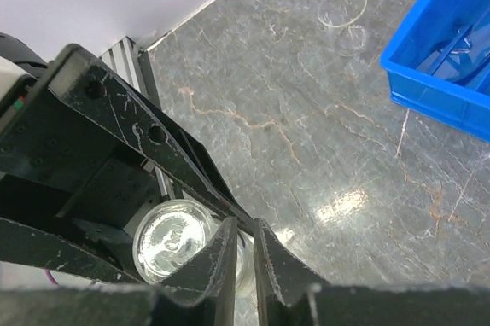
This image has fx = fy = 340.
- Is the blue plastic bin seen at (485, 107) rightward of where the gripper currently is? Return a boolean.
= True
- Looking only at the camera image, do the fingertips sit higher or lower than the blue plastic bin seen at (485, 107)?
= Lower
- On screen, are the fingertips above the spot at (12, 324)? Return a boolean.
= True
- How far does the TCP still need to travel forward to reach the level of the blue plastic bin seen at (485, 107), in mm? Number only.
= 152
